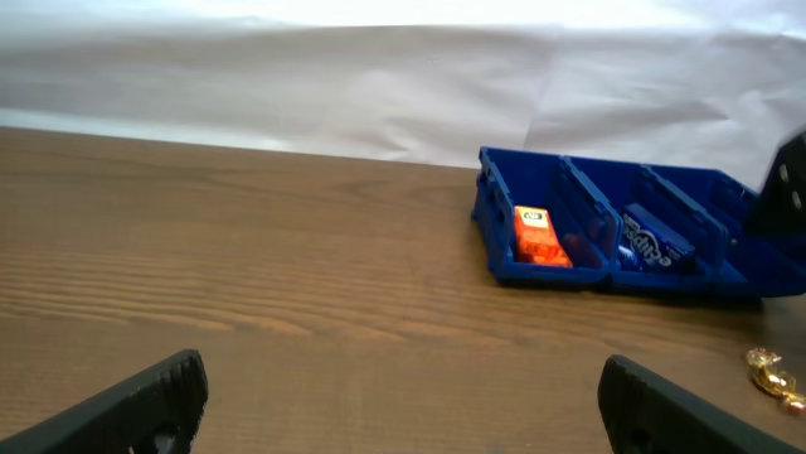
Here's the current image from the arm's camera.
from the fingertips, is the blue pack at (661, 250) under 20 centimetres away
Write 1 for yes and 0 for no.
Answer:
0
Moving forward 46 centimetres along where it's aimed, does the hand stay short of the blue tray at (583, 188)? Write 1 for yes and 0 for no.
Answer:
0
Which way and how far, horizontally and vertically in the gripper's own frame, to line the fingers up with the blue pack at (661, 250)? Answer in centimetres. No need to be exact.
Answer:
24 centimetres right and 12 centimetres down.
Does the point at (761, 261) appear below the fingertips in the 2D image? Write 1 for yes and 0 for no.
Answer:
0.
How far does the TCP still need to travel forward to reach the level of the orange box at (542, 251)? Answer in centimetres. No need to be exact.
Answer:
Roughly 28 centimetres.
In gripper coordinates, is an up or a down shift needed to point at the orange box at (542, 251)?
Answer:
Down.
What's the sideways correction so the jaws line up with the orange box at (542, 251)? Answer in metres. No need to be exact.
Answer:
0.12 metres right.
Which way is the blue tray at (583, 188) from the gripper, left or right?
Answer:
Right.
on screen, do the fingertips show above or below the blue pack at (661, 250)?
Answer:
Below.
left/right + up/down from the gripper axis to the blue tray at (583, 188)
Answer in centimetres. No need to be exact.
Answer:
17 centimetres right and 7 centimetres down.
